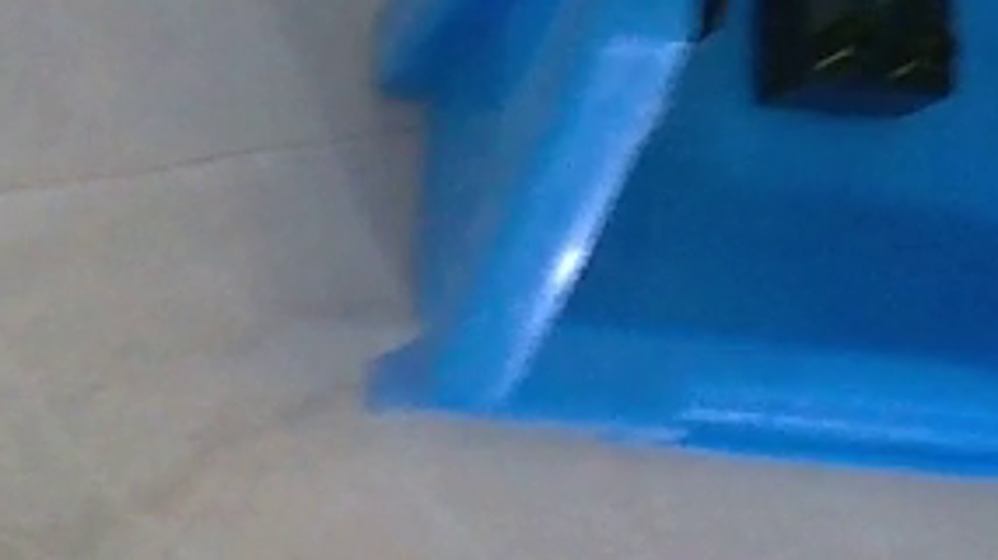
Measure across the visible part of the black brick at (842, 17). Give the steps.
Real size ~ 3.7 cm
Opposite edges: (754, 17), (954, 17)
Size in pixels = 954 - 754 = 200 px
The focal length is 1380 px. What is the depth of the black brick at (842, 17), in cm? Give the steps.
Distance from the camera = focal length * real size / size in pixels = 1380 * 3.7 / 200 = 25.5 cm
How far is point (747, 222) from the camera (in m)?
0.264
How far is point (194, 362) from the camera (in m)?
0.237
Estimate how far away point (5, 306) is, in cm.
22.9
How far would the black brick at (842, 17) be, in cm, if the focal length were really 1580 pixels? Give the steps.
Distance from the camera = focal length * real size / size in pixels = 1580 * 3.7 / 200 = 29.2 cm
